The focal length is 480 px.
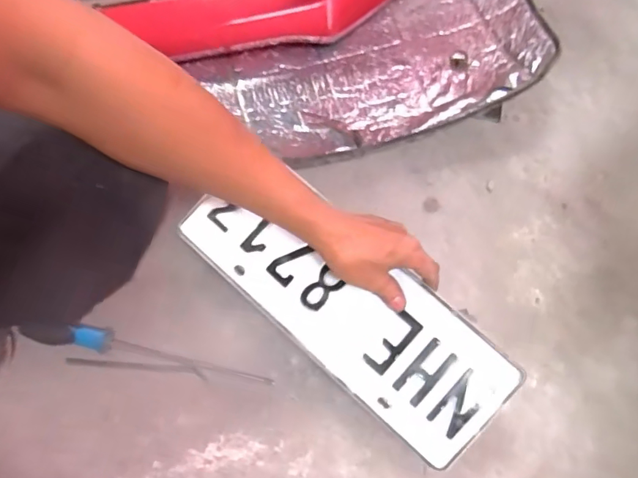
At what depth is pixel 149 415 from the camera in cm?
55.0

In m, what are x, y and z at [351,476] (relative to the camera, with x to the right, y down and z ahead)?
(0.037, 0.268, 0.539)

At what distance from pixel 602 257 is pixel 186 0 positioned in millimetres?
641

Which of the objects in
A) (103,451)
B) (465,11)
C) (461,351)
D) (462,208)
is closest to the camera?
(461,351)

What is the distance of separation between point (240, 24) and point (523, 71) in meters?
0.388

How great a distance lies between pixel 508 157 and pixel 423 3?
27.2 cm

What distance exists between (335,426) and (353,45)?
527 millimetres

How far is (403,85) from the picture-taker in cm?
69.5

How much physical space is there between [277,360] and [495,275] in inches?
11.66

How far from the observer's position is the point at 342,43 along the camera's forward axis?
27.90 inches

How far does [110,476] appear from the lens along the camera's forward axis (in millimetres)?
537

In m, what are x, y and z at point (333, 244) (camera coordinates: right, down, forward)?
(0.012, 0.005, 0.428)

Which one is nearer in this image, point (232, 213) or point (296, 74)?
point (232, 213)

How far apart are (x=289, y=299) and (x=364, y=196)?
18.9cm

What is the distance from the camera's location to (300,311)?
521mm

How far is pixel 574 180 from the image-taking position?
26.02 inches

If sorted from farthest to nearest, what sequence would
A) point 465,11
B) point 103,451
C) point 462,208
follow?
point 465,11, point 462,208, point 103,451

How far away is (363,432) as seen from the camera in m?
0.550

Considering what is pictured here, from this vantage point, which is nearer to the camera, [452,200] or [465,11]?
[452,200]

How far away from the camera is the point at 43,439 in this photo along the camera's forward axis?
0.547 metres

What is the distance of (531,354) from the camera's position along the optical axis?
0.583 metres

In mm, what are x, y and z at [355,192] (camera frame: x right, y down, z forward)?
(47, -60, 631)

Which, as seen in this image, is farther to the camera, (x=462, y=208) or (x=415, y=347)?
(x=462, y=208)
